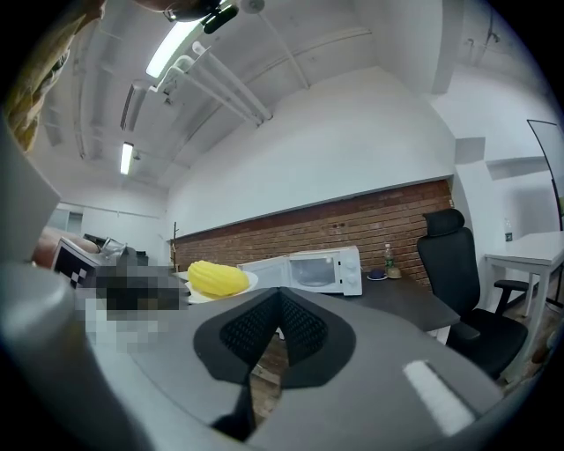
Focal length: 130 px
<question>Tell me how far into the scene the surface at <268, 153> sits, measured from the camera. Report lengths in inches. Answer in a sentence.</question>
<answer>Relative to the camera, the surface at <268, 153> sits at a depth of 59 in.</answer>
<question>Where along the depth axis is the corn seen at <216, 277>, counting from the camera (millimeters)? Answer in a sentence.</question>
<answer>Along the camera's viewing axis, the corn seen at <216, 277> is 200 mm out.</answer>
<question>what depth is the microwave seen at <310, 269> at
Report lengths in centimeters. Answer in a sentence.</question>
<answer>The distance between the lens and the microwave seen at <310, 269> is 85 cm.</answer>
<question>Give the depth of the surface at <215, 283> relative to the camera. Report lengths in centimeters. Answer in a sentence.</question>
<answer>The surface at <215, 283> appears at a camera distance of 20 cm.</answer>
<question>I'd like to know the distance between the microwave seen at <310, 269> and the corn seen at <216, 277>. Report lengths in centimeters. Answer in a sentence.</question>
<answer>The vector from the microwave seen at <310, 269> to the corn seen at <216, 277> has a length of 74 cm.</answer>
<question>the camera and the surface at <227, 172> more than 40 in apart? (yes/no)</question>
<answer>Yes.</answer>
